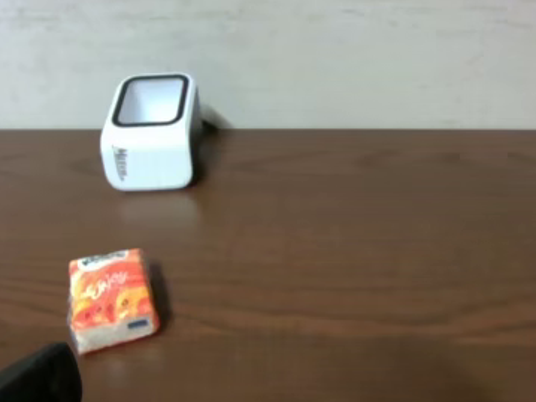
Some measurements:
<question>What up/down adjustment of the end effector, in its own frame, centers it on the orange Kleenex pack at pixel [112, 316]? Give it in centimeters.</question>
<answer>12.2cm down</answer>
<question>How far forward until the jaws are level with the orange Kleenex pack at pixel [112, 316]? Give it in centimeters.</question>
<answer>Approx. 17.8cm</answer>
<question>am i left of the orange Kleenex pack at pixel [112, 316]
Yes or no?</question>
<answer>No</answer>
